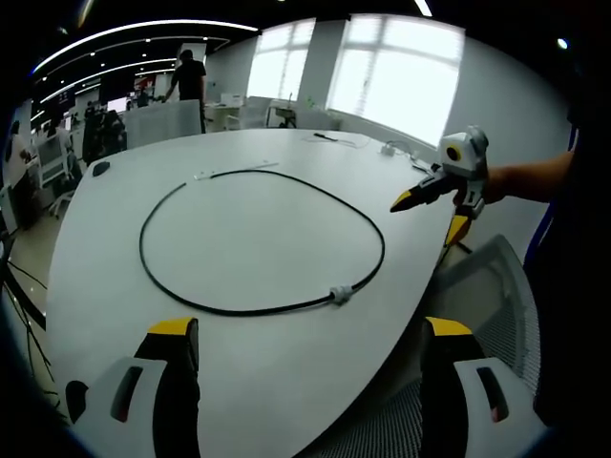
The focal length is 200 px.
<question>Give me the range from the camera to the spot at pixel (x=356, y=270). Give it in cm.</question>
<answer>Maybe 33.2 centimeters.</answer>
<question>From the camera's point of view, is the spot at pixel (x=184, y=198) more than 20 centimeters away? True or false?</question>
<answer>True.</answer>
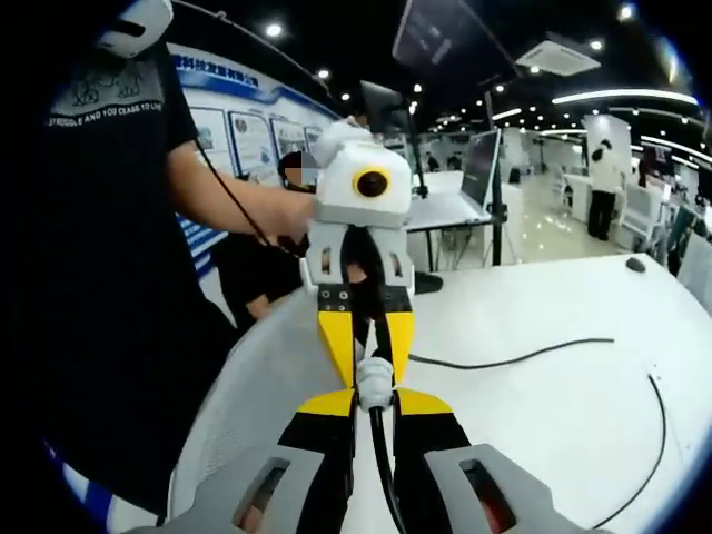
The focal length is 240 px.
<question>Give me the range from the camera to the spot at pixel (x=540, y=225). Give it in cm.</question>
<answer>Maybe 294.9 centimeters.</answer>
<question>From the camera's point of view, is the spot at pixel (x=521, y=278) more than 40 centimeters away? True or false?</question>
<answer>True.</answer>
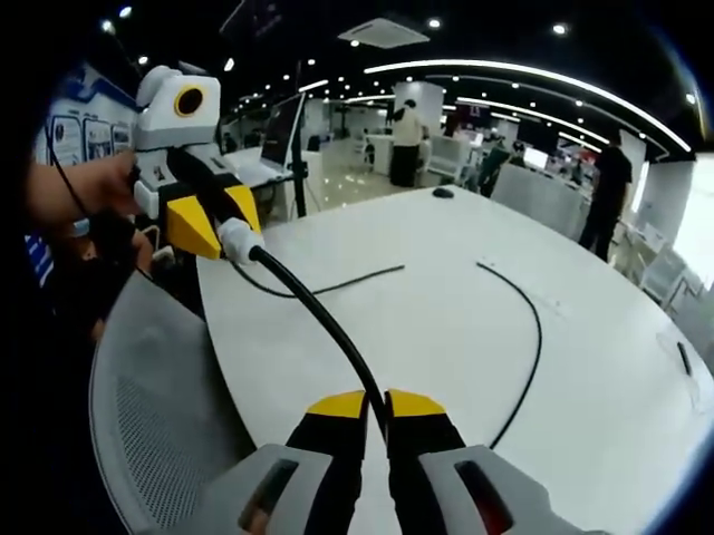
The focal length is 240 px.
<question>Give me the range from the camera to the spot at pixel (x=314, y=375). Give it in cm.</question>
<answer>Maybe 29.6 centimeters.</answer>
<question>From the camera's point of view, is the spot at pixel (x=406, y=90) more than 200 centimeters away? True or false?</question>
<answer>True.</answer>
